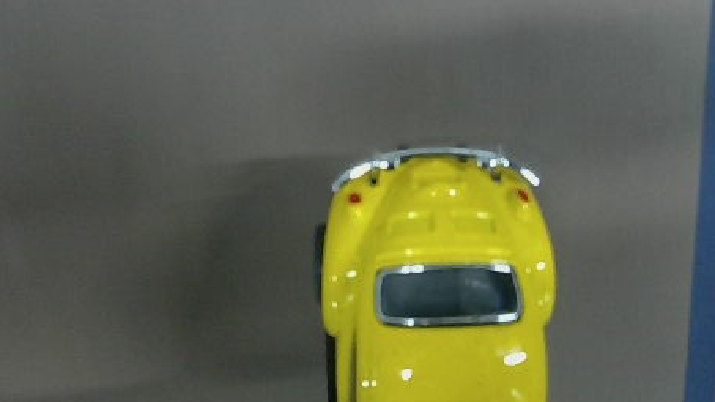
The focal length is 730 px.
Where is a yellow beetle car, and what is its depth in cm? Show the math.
Location: (437, 262)
Edges: (334, 361), (545, 361)
Size in pixels = 545 - 334 = 211 px
True size ≈ 3.8 cm
Depth = focal length × true size / size in pixels = 730 × 3.8 / 211 = 13.1 cm
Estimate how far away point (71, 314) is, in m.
0.184
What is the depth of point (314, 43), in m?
0.170
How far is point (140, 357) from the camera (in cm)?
19.0
